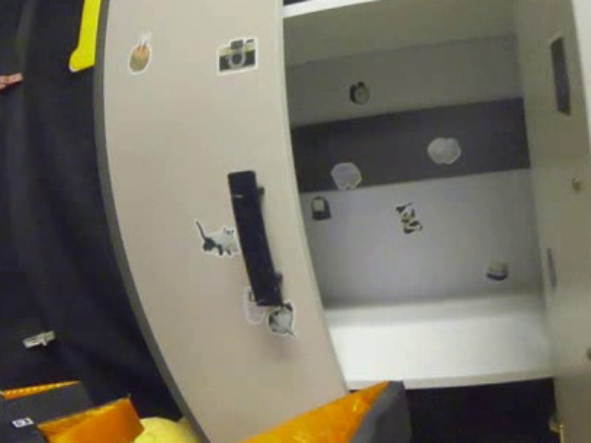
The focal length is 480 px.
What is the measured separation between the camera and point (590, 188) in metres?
0.14

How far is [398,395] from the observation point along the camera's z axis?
15.1 cm

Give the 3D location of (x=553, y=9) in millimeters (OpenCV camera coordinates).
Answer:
(106, -109, 163)

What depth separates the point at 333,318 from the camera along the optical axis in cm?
69.1

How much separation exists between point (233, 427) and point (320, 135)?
1.617 ft

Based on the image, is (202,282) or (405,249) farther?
(405,249)

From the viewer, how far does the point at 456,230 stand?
659 mm

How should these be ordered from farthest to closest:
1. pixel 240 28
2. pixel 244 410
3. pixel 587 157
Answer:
pixel 244 410, pixel 240 28, pixel 587 157

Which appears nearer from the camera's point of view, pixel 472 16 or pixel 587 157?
pixel 587 157

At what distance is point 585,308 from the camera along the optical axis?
0.18 metres

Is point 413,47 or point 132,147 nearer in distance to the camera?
point 132,147

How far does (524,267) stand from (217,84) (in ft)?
1.69

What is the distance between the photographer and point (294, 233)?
17.66 inches

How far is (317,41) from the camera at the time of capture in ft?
1.90

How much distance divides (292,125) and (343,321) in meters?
0.34

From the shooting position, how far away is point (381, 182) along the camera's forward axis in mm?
691

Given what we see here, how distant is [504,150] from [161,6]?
1.674 ft

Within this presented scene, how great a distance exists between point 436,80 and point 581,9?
53.0 centimetres

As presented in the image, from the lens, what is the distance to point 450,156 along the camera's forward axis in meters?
0.64

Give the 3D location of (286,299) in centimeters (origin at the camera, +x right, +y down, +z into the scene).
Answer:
(-1.3, 8.7, 46.8)

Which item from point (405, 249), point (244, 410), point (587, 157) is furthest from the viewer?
point (405, 249)

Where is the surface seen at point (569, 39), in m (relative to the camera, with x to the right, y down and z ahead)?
(0.100, -0.081, 0.143)

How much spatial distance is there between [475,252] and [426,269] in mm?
83
